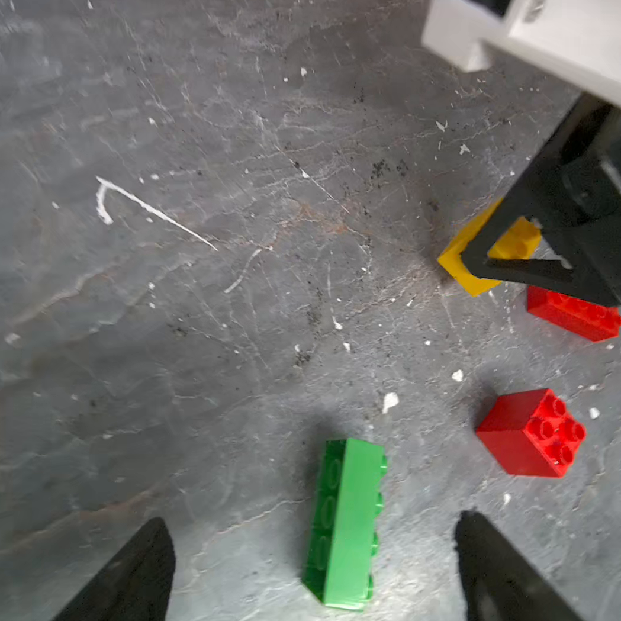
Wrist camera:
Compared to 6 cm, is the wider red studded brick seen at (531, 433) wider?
no

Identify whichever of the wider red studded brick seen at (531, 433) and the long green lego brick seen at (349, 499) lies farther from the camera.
My answer is the wider red studded brick.

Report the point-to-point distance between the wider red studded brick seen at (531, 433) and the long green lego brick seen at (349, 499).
Approximately 10.5 cm.

